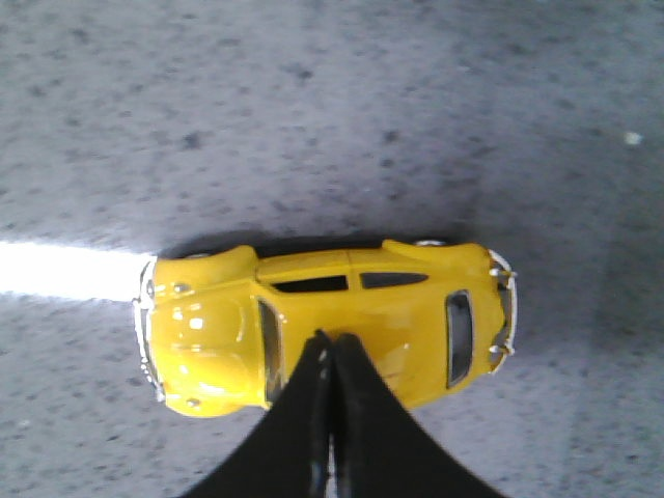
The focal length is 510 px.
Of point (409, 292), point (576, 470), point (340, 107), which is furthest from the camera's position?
point (576, 470)

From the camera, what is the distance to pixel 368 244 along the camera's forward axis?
16.1 cm

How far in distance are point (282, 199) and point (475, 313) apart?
0.217ft

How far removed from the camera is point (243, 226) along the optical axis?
15.8cm

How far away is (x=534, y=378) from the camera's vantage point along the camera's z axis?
172 millimetres

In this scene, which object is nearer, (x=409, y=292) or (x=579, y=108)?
(x=409, y=292)

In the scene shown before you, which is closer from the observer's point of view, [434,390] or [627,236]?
[434,390]

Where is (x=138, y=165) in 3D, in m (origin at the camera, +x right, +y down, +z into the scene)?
(-0.059, -0.022, 0.152)

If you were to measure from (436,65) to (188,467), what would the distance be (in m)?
0.151

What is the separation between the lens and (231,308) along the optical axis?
0.132 metres

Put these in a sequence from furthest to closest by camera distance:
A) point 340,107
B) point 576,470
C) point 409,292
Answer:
point 576,470
point 340,107
point 409,292

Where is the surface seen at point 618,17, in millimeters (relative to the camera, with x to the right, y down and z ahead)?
(85, -66, 154)

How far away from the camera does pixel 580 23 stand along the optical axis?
154 millimetres

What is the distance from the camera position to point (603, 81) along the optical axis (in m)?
0.157

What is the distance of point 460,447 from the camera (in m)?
0.175

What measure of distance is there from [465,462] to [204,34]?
0.161m

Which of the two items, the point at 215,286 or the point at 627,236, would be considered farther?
the point at 627,236

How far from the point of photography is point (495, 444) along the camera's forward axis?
176mm

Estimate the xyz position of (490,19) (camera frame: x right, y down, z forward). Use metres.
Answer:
(0.046, -0.065, 0.152)

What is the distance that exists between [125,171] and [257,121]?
0.139 feet

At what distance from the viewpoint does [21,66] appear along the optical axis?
14.6 cm

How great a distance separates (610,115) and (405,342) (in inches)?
3.84

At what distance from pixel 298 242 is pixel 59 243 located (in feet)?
0.235
